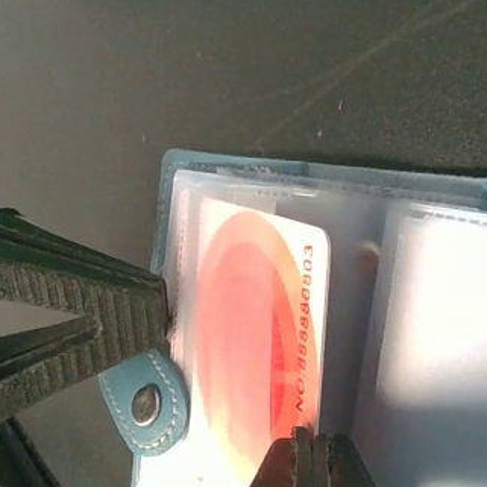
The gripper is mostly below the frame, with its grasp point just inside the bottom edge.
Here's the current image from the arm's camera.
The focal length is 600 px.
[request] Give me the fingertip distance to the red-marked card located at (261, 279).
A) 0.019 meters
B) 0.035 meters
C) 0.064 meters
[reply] B)
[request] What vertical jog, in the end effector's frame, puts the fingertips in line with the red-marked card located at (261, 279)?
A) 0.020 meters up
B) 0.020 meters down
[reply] A)
